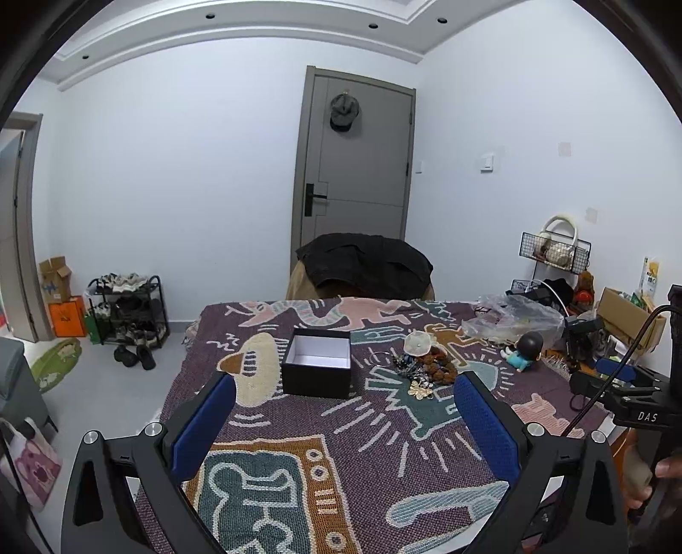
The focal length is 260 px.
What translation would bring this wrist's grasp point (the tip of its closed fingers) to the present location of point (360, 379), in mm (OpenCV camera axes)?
(30, 109, 306)

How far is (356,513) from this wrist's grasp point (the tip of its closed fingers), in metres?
0.21

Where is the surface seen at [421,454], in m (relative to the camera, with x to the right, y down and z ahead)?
(0.102, 0.206, 0.286)

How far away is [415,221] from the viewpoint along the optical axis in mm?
1861

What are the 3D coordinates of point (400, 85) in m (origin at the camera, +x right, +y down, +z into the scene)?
(0.452, -1.674, 1.548)

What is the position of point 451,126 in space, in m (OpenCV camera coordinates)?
(0.688, -1.087, 1.317)

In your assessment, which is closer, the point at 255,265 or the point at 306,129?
the point at 306,129

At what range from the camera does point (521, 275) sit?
3.238 ft

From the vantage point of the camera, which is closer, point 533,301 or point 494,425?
point 494,425

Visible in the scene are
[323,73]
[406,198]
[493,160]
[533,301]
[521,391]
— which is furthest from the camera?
[406,198]

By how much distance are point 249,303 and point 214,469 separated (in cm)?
46.5

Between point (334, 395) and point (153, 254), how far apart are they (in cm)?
186.6

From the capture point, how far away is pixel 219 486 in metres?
0.21

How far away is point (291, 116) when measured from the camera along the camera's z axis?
58.69 inches

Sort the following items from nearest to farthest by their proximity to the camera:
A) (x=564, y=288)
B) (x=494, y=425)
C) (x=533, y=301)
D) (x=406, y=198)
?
(x=494, y=425) → (x=533, y=301) → (x=564, y=288) → (x=406, y=198)

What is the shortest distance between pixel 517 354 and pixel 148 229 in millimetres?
2142

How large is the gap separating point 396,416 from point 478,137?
1462 millimetres

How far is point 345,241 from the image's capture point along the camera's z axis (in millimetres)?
924

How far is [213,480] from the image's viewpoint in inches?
8.48

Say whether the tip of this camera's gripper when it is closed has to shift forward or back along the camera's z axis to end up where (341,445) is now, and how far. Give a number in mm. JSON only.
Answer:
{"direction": "forward", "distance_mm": 168}

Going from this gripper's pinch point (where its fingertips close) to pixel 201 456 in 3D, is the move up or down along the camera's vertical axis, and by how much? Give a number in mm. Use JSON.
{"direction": "down", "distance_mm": 23}

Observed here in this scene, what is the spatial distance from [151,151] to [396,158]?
6.053 feet

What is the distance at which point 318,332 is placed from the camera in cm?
47.5

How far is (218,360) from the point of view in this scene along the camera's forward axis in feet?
1.44

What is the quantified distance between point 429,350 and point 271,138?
1.72 meters

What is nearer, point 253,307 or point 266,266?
point 253,307

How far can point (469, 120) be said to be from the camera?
1.14m
